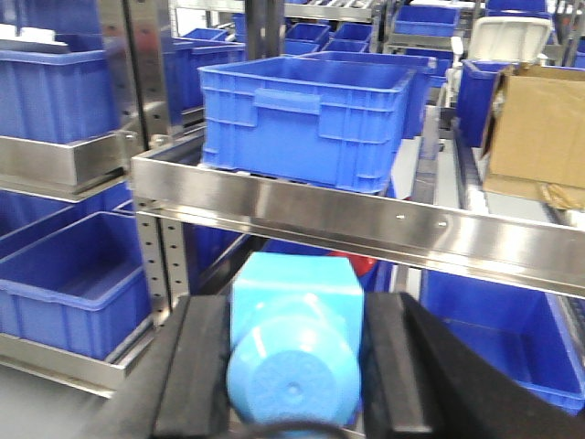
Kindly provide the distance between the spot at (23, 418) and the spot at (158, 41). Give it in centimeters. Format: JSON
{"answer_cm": 106.1}
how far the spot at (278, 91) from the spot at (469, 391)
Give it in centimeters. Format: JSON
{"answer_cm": 65.4}
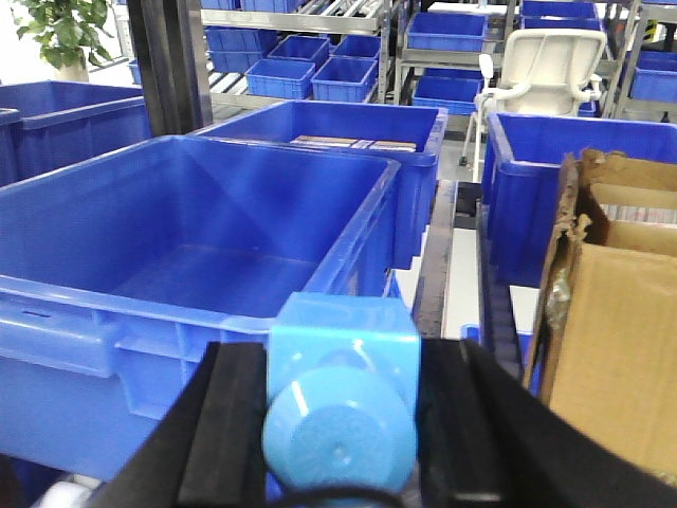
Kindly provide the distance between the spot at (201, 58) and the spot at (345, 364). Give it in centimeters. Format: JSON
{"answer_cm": 94.6}
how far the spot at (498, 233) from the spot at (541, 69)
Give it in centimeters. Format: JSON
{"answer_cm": 191.5}
